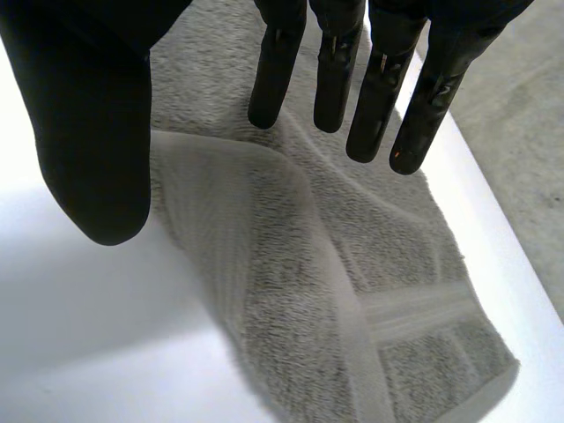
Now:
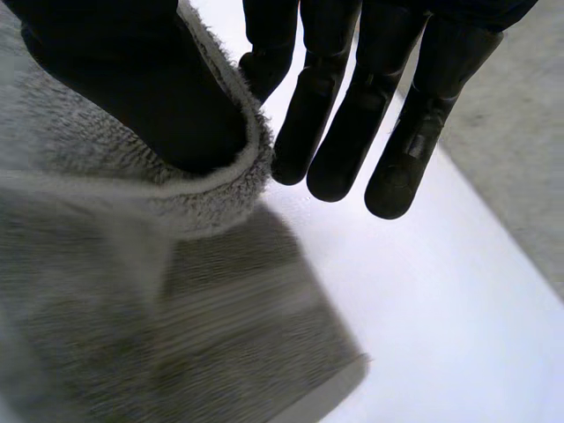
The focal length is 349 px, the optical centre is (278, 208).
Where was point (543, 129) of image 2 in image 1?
out of view
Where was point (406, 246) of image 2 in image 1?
[479, 296]
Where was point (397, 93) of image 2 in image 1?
[474, 157]
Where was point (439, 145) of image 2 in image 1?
[506, 217]
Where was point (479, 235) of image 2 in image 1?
[539, 315]
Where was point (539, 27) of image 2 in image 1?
out of view
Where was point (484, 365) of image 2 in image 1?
out of view
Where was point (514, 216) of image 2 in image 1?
out of view
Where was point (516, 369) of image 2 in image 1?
out of view
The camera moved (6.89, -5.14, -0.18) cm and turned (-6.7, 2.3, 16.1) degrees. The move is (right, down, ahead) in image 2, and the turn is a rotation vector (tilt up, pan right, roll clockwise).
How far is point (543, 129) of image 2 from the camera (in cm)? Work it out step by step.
Match in image 1: out of view, so can't triangulate
Estimated depth ~ 51.0 cm
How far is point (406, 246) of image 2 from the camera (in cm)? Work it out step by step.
Match in image 1: (479, 296)
Lens distortion: small
Corrected for the turn = (479, 296) rotated by (6.7, -2.3, -16.1) degrees = (469, 198)
Disparity in x = 469 - 406 = 63 px
Pixels from centre = 469 - 278 = 191 px
Depth = (focal length * move right - pixels from centre * move ahead) / disparity = (349 * 6.89 - 191 * (-0.18)) / 63 = (2404.61 - (-34.38)) / 63 = 2438.99 / 63 = 38.7 cm
